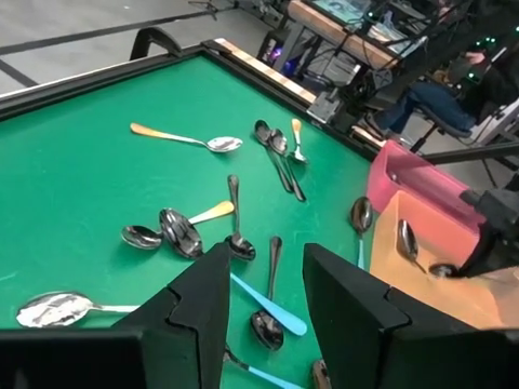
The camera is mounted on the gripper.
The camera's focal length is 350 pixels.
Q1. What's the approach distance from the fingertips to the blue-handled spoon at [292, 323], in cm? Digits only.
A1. 20.6

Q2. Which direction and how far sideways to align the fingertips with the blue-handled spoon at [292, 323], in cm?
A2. right by 5.0

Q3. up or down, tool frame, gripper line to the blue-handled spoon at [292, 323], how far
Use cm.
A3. down by 19.6

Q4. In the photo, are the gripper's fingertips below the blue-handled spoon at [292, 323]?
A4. no

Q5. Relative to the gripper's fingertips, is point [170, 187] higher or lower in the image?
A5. higher

